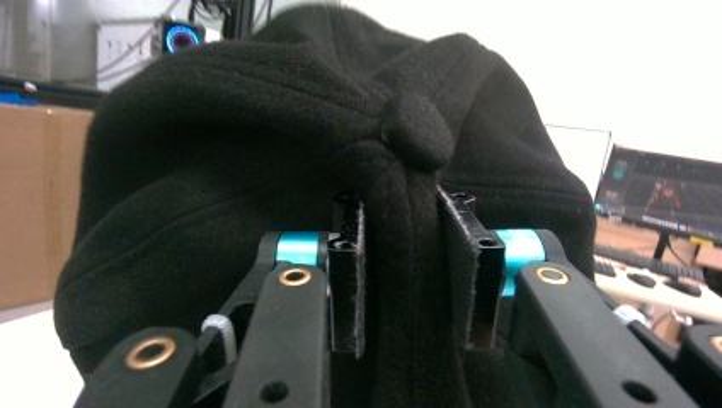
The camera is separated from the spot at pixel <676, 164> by 58 inches.
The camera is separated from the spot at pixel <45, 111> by 62 inches.
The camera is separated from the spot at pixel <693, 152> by 56 inches.
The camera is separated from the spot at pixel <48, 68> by 82 inches.
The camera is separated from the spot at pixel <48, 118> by 63 inches.
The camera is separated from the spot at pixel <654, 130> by 76 inches.
